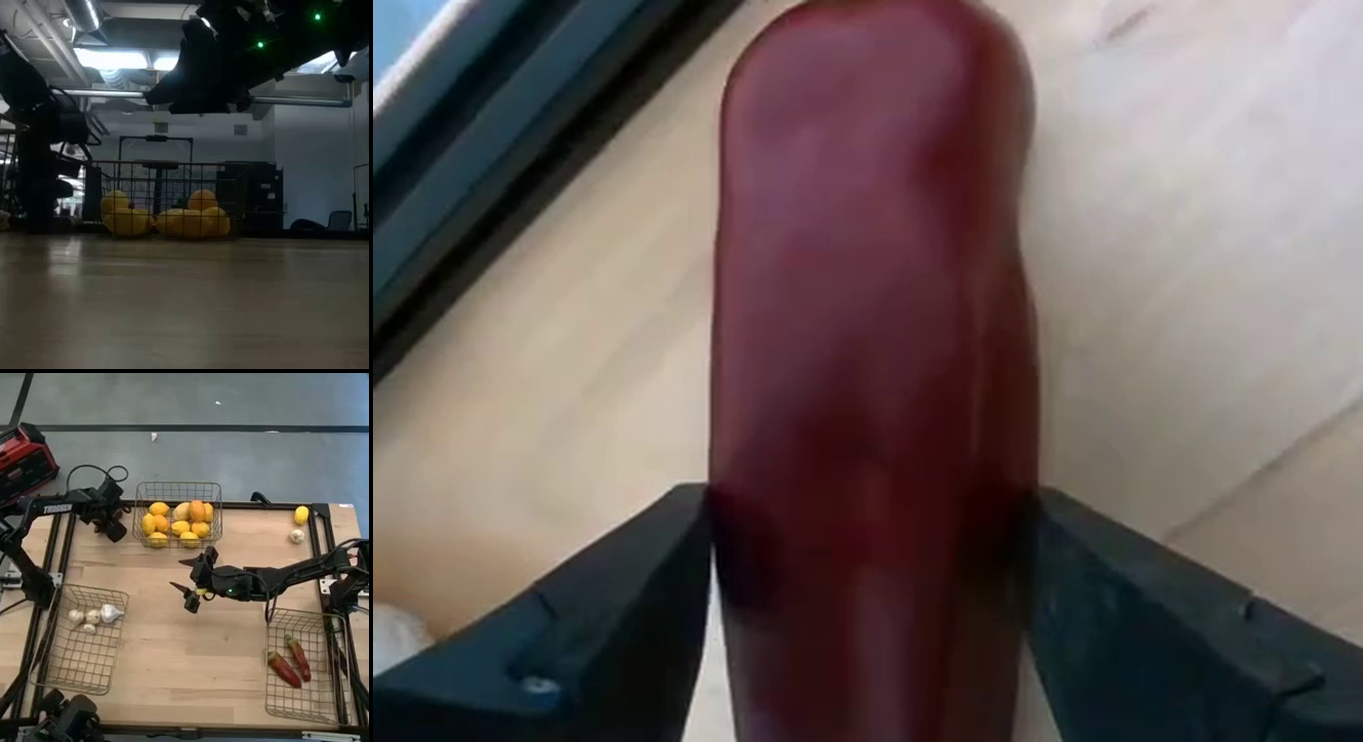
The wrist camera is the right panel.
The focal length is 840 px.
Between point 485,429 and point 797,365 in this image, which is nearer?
point 797,365

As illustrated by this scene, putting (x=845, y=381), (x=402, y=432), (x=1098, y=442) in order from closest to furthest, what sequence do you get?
1. (x=845, y=381)
2. (x=1098, y=442)
3. (x=402, y=432)

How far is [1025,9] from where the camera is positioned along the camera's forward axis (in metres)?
0.117

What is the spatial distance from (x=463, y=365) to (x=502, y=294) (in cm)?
1.4

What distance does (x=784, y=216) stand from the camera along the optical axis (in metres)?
0.099

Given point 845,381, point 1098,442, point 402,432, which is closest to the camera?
point 845,381

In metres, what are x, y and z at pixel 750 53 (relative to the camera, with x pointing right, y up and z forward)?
(-0.014, 0.038, 0.100)

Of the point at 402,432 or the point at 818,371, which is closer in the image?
the point at 818,371

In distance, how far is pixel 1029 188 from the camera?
4.68 inches

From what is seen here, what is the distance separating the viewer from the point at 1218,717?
0.216 feet

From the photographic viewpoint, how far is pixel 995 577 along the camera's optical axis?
11.0cm

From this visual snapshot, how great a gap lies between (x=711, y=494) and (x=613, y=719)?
0.138 ft

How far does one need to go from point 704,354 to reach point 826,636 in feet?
0.161

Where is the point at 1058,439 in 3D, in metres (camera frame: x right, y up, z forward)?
(0.026, -0.010, 0.120)

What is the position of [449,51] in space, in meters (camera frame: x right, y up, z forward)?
(-0.059, 0.045, 0.113)

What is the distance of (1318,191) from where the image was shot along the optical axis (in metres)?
0.112

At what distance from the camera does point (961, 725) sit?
0.349 feet

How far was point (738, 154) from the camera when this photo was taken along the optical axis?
0.101 metres

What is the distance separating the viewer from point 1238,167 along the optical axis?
0.373 feet

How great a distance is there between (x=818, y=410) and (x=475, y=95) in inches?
2.72

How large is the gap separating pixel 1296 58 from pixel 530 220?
0.367ft

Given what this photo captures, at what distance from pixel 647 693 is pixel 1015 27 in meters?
0.097

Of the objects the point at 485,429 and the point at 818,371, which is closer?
the point at 818,371
